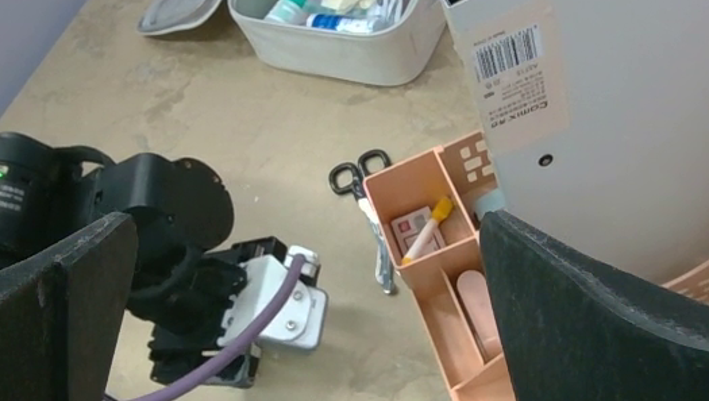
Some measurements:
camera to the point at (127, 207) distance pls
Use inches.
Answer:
11.9 in.
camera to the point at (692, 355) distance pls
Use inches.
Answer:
2.8 in.
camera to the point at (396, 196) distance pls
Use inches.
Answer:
20.0 in.
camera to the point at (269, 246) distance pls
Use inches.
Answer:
17.1 in.
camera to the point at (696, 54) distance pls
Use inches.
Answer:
11.3 in.
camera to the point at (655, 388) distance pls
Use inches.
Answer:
3.1 in.
